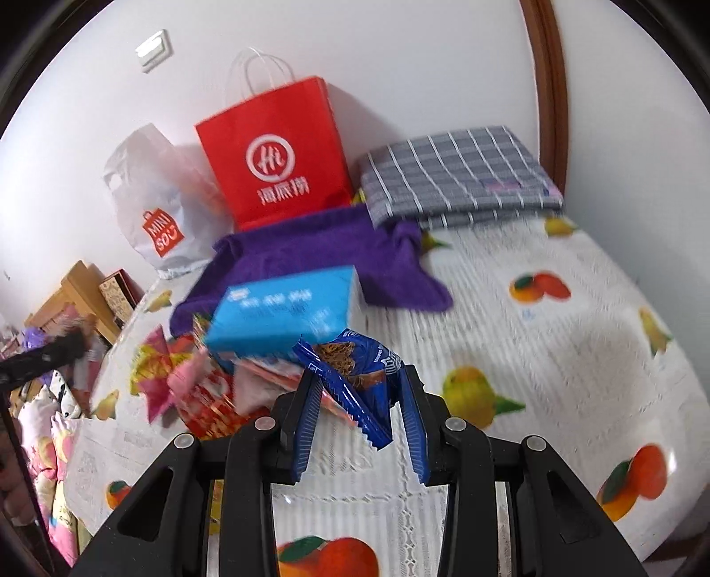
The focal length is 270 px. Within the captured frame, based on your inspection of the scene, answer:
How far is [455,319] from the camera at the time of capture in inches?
10.54

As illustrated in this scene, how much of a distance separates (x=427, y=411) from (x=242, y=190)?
48.6cm

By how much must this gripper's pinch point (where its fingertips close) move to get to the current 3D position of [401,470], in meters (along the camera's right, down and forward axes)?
(0.029, 0.085, 0.041)

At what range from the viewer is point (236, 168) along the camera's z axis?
40.4cm

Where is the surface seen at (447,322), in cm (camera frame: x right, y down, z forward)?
(8.8, 2.1, 26.7)

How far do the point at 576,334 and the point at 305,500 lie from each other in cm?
28.4

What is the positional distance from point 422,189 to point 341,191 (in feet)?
0.466

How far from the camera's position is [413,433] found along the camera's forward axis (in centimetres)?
8.0

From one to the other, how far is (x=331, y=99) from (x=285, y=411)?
1.790ft

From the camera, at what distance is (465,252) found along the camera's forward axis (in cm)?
34.6

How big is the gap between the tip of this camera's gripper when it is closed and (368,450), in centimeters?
9.7

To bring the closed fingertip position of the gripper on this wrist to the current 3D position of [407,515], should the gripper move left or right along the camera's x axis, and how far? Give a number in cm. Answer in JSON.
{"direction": "right", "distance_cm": 3.1}

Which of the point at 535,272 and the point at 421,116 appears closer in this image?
the point at 535,272

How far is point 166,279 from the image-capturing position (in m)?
0.518

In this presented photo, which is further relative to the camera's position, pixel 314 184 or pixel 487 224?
pixel 314 184

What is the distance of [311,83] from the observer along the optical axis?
0.319 m

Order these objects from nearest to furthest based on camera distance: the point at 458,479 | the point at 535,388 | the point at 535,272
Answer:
the point at 458,479 → the point at 535,388 → the point at 535,272

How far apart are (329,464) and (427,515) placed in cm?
8.5

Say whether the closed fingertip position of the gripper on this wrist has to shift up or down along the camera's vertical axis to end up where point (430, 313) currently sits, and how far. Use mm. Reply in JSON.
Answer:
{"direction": "up", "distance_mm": 25}

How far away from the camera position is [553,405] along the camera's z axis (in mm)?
171

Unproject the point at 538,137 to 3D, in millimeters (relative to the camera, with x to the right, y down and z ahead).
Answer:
(413, -379, 448)

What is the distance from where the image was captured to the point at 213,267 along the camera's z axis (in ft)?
1.381

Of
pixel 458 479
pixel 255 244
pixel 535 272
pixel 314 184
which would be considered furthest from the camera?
pixel 255 244

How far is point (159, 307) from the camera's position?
1.409ft

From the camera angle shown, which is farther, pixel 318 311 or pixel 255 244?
pixel 255 244

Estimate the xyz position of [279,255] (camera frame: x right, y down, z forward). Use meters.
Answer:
(-0.135, -0.077, 0.440)

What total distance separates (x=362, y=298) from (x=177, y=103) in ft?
1.904
